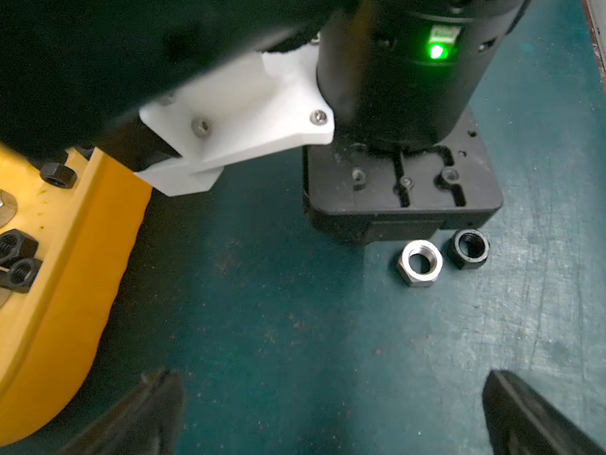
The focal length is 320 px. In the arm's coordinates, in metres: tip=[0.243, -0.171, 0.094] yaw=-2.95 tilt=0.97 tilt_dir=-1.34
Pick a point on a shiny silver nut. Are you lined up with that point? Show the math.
Shiny silver nut: at (422, 252)
Going straight down, the gripper lands at: (342, 390)
Error right in the picture ~ 0.050 m
Error up in the picture ~ 0.070 m
Picture right, in the arm's axes = (cos(yaw), sin(yaw)) = (cos(-2.95), sin(-2.95)) = (-0.982, -0.190)
Picture up, in the arm's axes = (-sin(yaw), cos(yaw)) = (0.190, -0.982)
Move = error right * picture right + error up * picture up = 0.050 * (-0.982, -0.190) + 0.070 * (0.190, -0.982) = (-0.036, -0.078) m
Target = tip + move = (0.243, -0.171) + (-0.036, -0.078) = (0.207, -0.249) m
Distance to move = sqrt((-0.036)**2 + (-0.078)**2) = 0.086 m
Lined up (within 0.02 m)? 0.086 >= 0.02, so no
